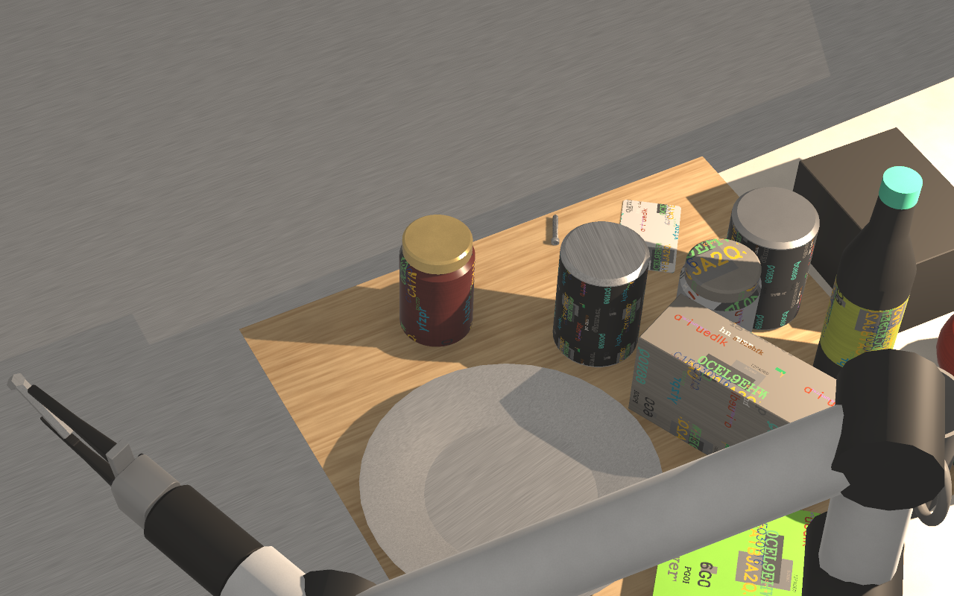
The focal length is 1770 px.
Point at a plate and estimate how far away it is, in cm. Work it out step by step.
Pixel: (493, 459)
Opposite edges: (360, 499), (615, 399)
Span in pixels = √((615 - 360)² + (499 - 399)²) = 274 px
Real span ≈ 23.0 cm
Depth = focal length × real span / span in pixels = 1770 × 23.0 / 274 = 148.6 cm
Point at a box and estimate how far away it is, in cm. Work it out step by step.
Pixel: (719, 380)
Opposite edges: (694, 447), (756, 335)
Span in pixels = √((756 - 694)² + (447 - 335)²) = 128 px
Real span ≈ 10.8 cm
Depth = focal length × real span / span in pixels = 1770 × 10.8 / 128 = 149.3 cm
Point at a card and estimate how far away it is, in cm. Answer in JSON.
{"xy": [655, 230], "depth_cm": 162.4}
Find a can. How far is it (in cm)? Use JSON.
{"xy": [776, 248], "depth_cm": 146.5}
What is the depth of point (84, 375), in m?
2.449
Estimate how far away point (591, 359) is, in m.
1.500
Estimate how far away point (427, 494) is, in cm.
141.3
